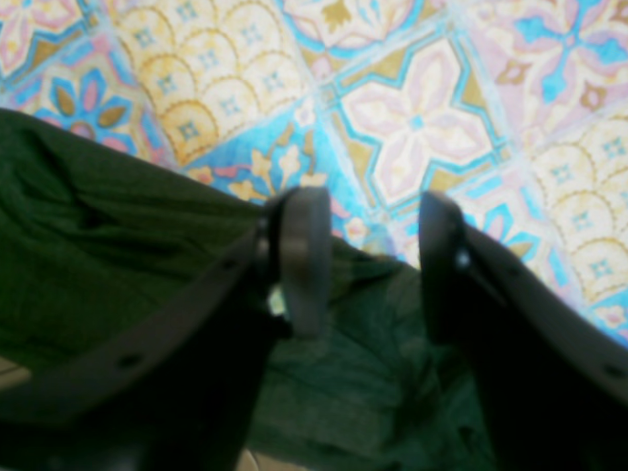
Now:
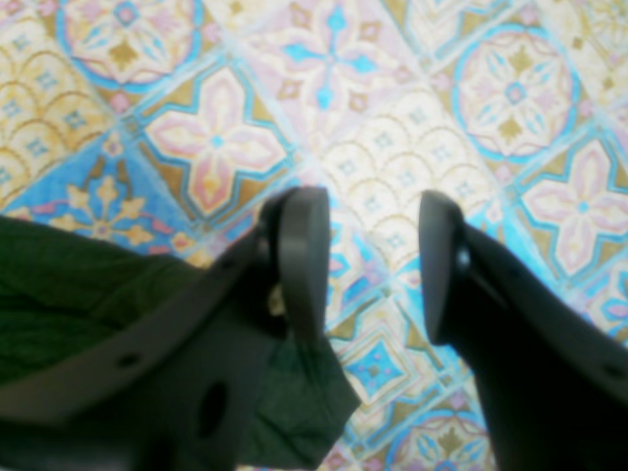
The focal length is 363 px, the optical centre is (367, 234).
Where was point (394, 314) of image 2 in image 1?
hidden
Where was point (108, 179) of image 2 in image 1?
[293, 149]
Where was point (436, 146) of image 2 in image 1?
out of view
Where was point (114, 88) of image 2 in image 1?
[319, 51]
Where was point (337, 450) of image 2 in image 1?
out of view
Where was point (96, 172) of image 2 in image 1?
[282, 140]
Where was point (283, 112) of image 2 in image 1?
[499, 99]
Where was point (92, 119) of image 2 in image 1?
[291, 83]
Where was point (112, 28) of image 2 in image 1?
out of view
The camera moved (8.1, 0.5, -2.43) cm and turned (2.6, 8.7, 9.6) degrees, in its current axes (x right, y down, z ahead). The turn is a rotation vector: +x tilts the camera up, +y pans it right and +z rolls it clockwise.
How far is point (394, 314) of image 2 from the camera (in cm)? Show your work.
Same point in image 1: hidden, so can't triangulate
Depth ≈ 24.3 cm
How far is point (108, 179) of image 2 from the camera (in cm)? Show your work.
Same point in image 1: (293, 149)
Lens distortion: small
With the camera's turn undone = (293, 149) rotated by (-2.6, -8.7, -9.6) degrees = (222, 181)
Disparity in x = 222 - 108 = 114 px
Pixels from centre = 222 - 367 = -145 px
Depth = (focal length × move right - pixels from centre × move ahead) / disparity = (363 × 8.1 - (-145) × (-2.43)) / 114 = (2940.3 - 352.35) / 114 = 2587.95 / 114 = 22.7 cm
